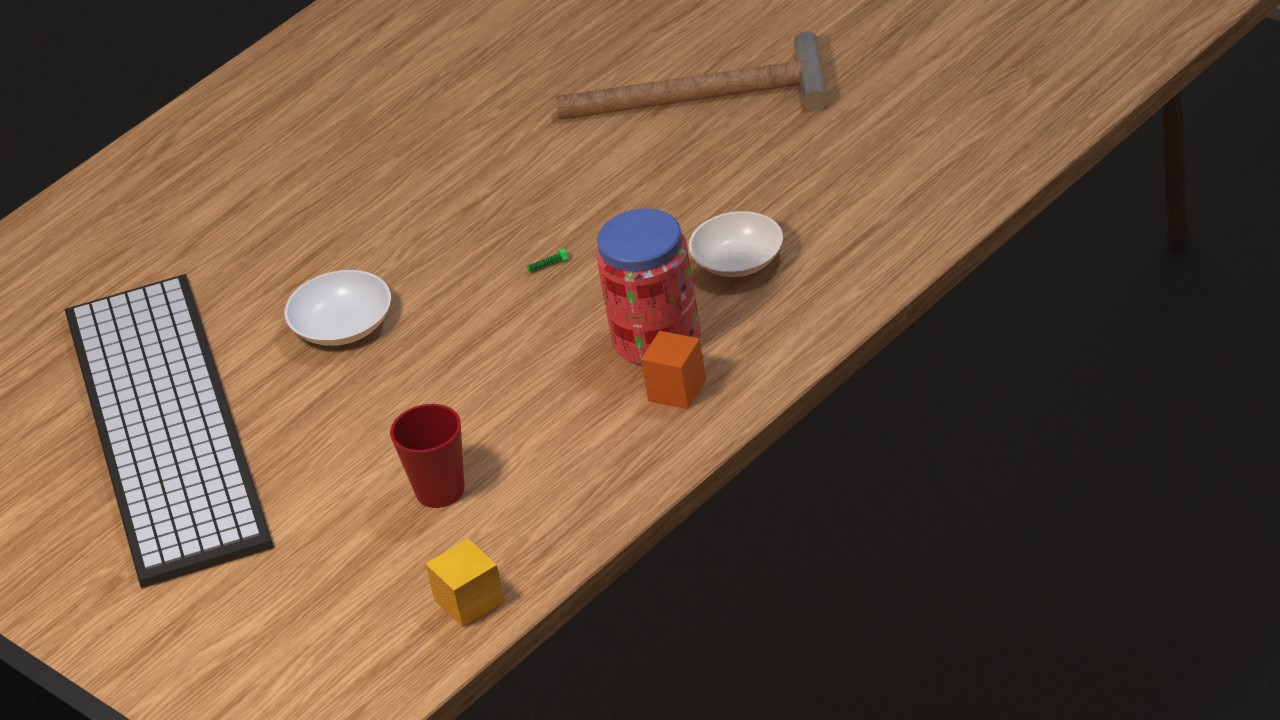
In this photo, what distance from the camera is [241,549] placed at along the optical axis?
326.1 centimetres

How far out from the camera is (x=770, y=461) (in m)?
4.612

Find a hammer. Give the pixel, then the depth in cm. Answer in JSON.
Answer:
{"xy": [711, 85], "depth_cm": 370.1}

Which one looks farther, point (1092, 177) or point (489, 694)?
point (1092, 177)

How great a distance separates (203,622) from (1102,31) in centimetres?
119.3

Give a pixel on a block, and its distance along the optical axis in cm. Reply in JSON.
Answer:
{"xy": [465, 582], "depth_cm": 313.5}

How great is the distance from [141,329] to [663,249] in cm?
57.4

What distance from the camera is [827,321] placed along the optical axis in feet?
11.202

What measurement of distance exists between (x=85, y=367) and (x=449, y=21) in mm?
656

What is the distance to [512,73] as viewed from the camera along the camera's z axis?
3801 millimetres

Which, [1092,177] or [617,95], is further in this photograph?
[1092,177]

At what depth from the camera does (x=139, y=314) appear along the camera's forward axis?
3.542 meters

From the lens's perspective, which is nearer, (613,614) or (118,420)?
(118,420)

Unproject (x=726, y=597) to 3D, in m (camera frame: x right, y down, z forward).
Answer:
(0.111, 0.304, 4.430)

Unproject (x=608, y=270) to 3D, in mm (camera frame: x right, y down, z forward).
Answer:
(-30, -86, 3334)

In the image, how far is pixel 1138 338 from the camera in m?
4.699

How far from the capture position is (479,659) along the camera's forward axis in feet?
10.255

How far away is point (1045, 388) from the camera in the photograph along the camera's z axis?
4.648m

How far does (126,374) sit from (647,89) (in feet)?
2.129
